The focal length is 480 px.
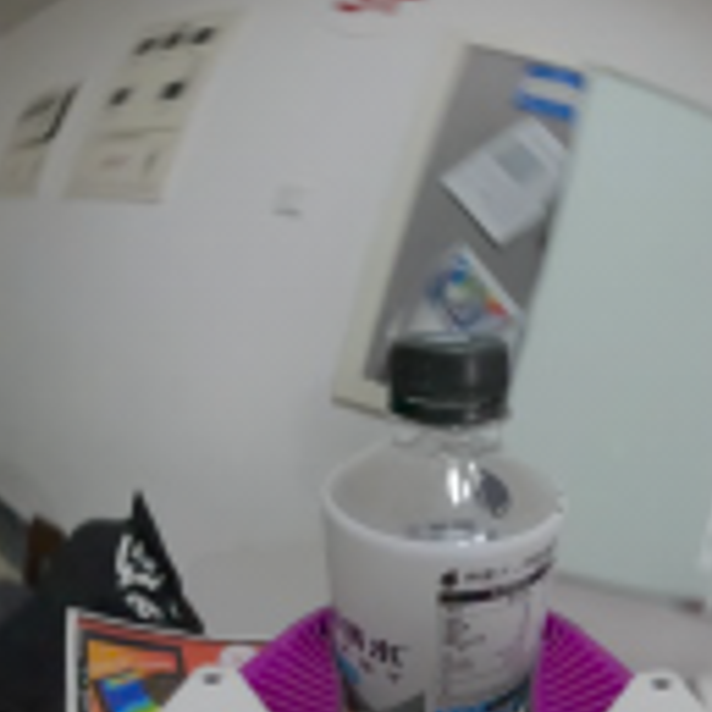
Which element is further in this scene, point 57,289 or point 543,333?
point 57,289

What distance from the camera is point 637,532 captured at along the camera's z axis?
0.615m

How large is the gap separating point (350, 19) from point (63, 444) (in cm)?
164.2

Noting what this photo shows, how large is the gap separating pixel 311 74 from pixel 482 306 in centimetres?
83.8

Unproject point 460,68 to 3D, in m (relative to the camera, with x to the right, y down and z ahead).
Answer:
(0.241, -0.783, 1.109)

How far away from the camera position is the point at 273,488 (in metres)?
1.231

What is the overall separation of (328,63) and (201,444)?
1.131 meters

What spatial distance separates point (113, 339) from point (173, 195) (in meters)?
0.465

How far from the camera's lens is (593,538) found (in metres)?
0.631

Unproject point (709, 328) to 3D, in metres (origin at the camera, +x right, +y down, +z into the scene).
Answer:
(0.558, -0.063, 0.625)

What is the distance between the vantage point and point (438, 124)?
3.667 feet

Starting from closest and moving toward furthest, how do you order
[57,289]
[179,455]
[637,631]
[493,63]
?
[637,631]
[493,63]
[179,455]
[57,289]

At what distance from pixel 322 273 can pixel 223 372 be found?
0.372 metres

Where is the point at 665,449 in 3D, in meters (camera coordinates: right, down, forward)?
(0.470, 0.134, 0.621)

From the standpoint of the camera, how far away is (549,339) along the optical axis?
2.244 ft

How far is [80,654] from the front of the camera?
1.147 ft

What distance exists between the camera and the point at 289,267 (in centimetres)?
122.3

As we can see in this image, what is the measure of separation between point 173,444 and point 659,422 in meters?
1.215

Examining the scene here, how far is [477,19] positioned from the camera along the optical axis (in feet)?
3.635

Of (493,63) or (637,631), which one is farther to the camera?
(493,63)

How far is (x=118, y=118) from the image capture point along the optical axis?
54.70 inches

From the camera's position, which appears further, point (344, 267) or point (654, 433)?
point (344, 267)

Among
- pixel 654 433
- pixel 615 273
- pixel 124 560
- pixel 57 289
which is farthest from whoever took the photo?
pixel 57 289
